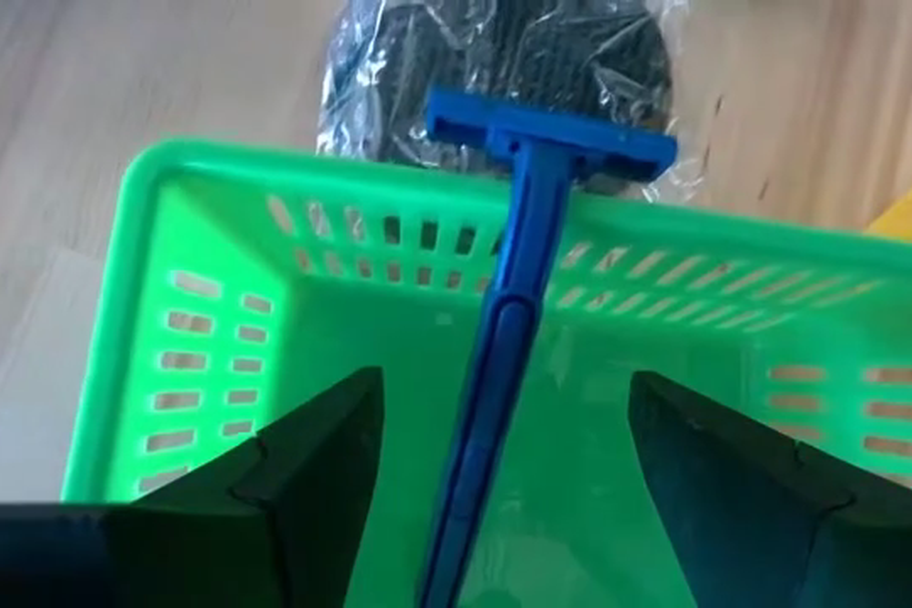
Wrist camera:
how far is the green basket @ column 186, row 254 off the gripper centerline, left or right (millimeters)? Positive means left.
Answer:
59
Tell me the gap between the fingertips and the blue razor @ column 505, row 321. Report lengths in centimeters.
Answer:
3.0
